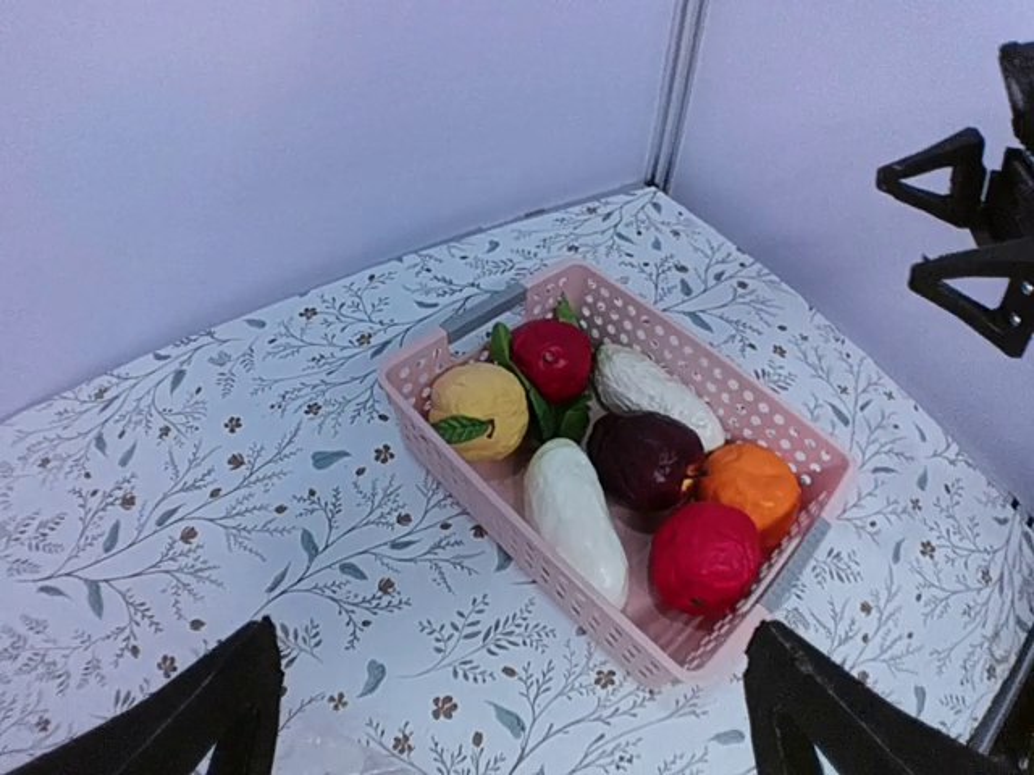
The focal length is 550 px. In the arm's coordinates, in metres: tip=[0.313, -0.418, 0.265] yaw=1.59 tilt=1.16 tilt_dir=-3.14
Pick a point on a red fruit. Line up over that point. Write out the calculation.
Red fruit: at (705, 561)
Spot straight below the gripper: (496, 740)
Gap right in the picture ≈ 0.122 m
Gap up in the picture ≈ 0.095 m
Picture right, in the arm's axes = (cos(yaw), sin(yaw)) = (cos(1.59), sin(1.59)) = (-0.019, 1.000)
Picture up, in the arm's axes = (-sin(yaw), cos(yaw)) = (-1.000, -0.019)
Move = gap right × picture right + gap up × picture up = 0.122 × (-0.019, 1.000) + 0.095 × (-1.000, -0.019) = (-0.097, 0.120) m
New position = tip + move = (0.313, -0.418) + (-0.097, 0.120) = (0.216, -0.298) m
Distance to move = √((-0.097)² + 0.120²) = 0.154 m
Lined up before the move (within 0.02 m)? 0.154 ≥ 0.02, so no
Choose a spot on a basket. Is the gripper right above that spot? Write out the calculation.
Basket: at (651, 653)
Spot straight below the gripper: (496, 740)
Gap right in the picture ≈ 0.079 m
Gap up in the picture ≈ 0.038 m
Picture right, in the arm's axes = (cos(yaw), sin(yaw)) = (cos(1.59), sin(1.59)) = (-0.019, 1.000)
Picture up, in the arm's axes = (-sin(yaw), cos(yaw)) = (-1.000, -0.019)
Move = gap right × picture right + gap up × picture up = 0.079 × (-0.019, 1.000) + 0.038 × (-1.000, -0.019) = (-0.040, 0.078) m
New position = tip + move = (0.313, -0.418) + (-0.040, 0.078) = (0.273, -0.340) m
Distance to move = √((-0.040)² + 0.078²) = 0.088 m
Lined up (within 0.02 m)? 0.088 ≥ 0.02, so no
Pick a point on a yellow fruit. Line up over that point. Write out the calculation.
Yellow fruit: at (482, 391)
Spot straight below the gripper: (496, 740)
Gap right in the picture ≈ -0.014 m
Gap up in the picture ≈ 0.219 m
Picture right, in the arm's axes = (cos(yaw), sin(yaw)) = (cos(1.59), sin(1.59)) = (-0.019, 1.000)
Picture up, in the arm's axes = (-sin(yaw), cos(yaw)) = (-1.000, -0.019)
Move = gap right × picture right + gap up × picture up = -0.014 × (-0.019, 1.000) + 0.219 × (-1.000, -0.019) = (-0.219, -0.018) m
New position = tip + move = (0.313, -0.418) + (-0.219, -0.018) = (0.094, -0.436) m
Distance to move = √((-0.219)² + (-0.018)²) = 0.220 m
Lined up before the move (within 0.02 m)? 0.220 ≥ 0.02, so no
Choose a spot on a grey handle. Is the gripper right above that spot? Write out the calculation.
Grey handle: at (504, 299)
Spot straight below the gripper: (496, 740)
Gap right in the picture ≈ 0.000 m
Gap up in the picture ≈ 0.304 m
Picture right, in the arm's axes = (cos(yaw), sin(yaw)) = (cos(1.59), sin(1.59)) = (-0.019, 1.000)
Picture up, in the arm's axes = (-sin(yaw), cos(yaw)) = (-1.000, -0.019)
Move = gap right × picture right + gap up × picture up = 0.000 × (-0.019, 1.000) + 0.304 × (-1.000, -0.019) = (-0.304, -0.006) m
New position = tip + move = (0.313, -0.418) + (-0.304, -0.006) = (0.009, -0.424) m
Distance to move = √((-0.304)² + (-0.006)²) = 0.304 m
Lined up (within 0.02 m)? 0.304 ≥ 0.02, so no
